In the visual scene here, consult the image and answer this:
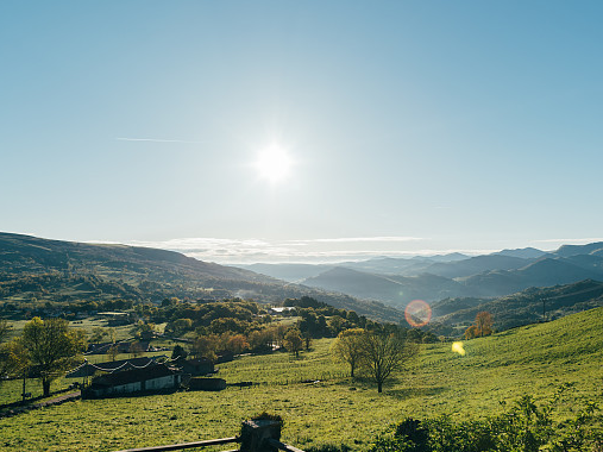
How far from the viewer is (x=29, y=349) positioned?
6749 cm

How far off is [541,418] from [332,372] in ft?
214

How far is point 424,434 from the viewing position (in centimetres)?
761

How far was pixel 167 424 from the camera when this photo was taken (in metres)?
34.4

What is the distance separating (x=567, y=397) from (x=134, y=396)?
59.6 m

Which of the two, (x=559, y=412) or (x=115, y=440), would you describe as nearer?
(x=559, y=412)

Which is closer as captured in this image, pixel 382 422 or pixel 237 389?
pixel 382 422

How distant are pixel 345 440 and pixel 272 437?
11268mm

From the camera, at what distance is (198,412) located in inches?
1593

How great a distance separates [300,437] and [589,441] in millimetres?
15222

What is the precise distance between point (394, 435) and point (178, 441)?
73.3 feet

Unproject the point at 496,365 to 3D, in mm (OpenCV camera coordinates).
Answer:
(24889, 17921, 50283)

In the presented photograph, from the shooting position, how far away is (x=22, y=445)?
29.3m

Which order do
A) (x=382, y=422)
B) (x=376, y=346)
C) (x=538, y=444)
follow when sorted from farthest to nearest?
(x=376, y=346), (x=382, y=422), (x=538, y=444)

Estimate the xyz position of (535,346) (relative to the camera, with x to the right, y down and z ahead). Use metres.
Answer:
(32.16, 16.67, 53.57)

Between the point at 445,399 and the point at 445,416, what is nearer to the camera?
the point at 445,416

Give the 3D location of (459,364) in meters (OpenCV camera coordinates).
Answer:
(23.02, 20.25, 58.02)

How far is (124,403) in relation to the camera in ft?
178

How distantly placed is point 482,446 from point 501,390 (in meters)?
33.2

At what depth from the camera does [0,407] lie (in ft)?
174

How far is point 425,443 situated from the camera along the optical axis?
7.38 metres

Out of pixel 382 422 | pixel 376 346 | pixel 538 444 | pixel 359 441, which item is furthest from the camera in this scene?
pixel 376 346

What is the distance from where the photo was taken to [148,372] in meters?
78.5
